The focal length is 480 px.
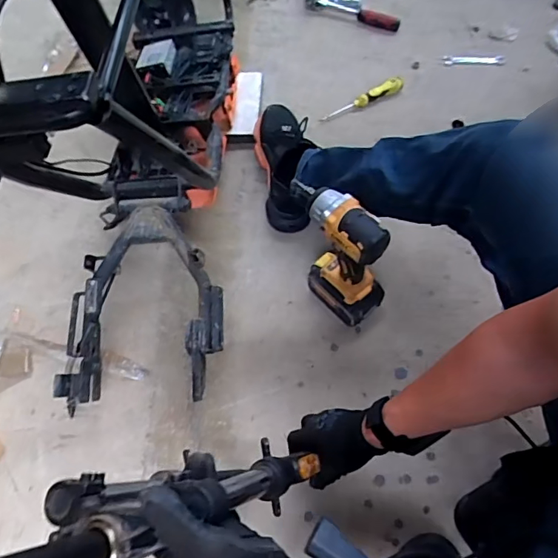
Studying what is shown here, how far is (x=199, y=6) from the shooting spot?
3.947 ft

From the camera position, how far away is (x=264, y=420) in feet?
2.596

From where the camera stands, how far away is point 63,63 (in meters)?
1.171

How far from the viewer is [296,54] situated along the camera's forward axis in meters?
1.178

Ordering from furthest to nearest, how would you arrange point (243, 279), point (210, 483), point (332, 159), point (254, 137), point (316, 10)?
point (316, 10) > point (254, 137) > point (243, 279) > point (332, 159) > point (210, 483)

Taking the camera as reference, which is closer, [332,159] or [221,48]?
[332,159]

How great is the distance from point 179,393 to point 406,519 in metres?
0.411

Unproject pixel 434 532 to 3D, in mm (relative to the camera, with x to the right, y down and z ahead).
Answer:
(230, 374, 709)

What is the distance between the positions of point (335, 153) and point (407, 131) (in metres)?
0.357

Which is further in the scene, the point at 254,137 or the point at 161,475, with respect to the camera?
the point at 254,137

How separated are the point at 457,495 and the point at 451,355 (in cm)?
35.5

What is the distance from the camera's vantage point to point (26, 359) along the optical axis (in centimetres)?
85.9

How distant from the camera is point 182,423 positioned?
0.795 metres

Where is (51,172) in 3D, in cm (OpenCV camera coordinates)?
(-34.0, -15.9, 71.7)

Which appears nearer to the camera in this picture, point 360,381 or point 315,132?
point 360,381

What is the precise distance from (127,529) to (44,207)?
79.5 cm

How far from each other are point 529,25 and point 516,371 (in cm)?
105.1

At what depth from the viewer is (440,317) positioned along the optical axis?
0.854 metres

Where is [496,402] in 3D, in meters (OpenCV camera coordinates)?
(0.209, 0.119, 0.461)

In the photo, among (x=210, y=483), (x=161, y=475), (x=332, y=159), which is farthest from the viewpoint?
(x=332, y=159)

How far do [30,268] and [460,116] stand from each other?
955mm

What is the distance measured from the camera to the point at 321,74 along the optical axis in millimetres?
1146

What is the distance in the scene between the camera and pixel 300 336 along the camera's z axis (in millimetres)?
856
